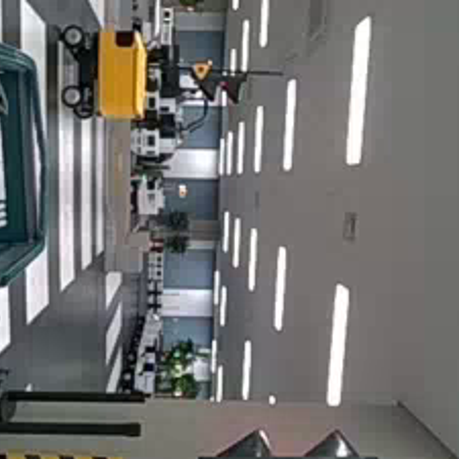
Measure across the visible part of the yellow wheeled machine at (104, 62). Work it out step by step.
True span: about 71.6 cm
Edges: (104, 31), (104, 115)
Apparent span = 115 - 31 = 84 px
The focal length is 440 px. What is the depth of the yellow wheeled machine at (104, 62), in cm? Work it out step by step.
Distance = focal length * true span / apparent span = 440 * 71.6 / 84 = 375.0 cm
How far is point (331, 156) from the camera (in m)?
4.63
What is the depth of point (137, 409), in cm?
301.1
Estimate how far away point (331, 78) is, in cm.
470.1
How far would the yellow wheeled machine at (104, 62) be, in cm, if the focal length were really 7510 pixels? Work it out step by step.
Distance = focal length * true span / apparent span = 7510 * 71.6 / 84 = 6401.4 cm
